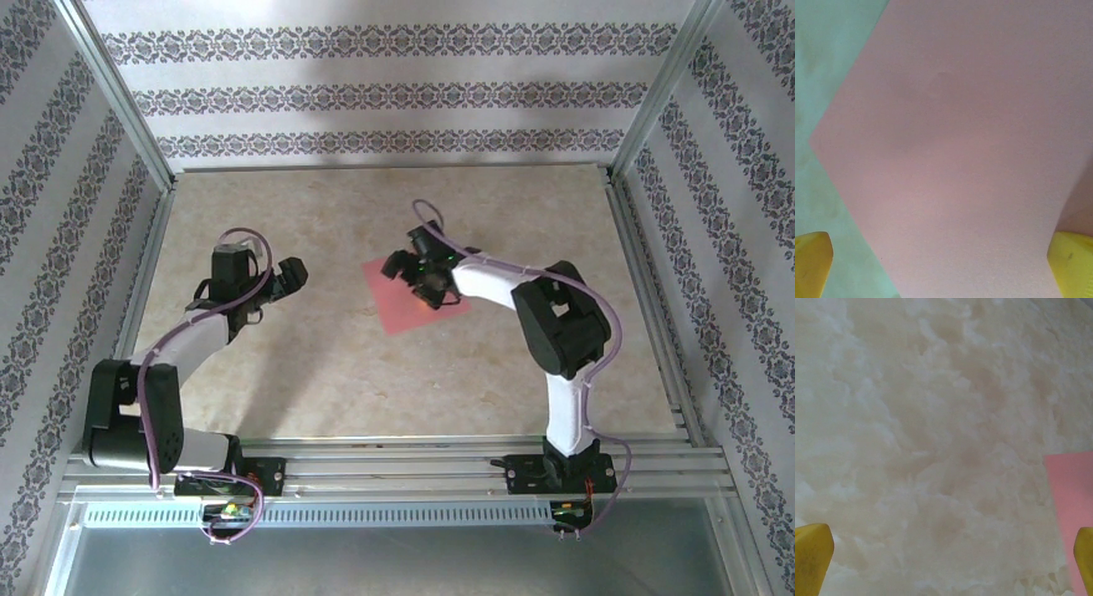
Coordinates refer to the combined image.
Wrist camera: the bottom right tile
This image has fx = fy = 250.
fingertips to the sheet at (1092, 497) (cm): 26.8
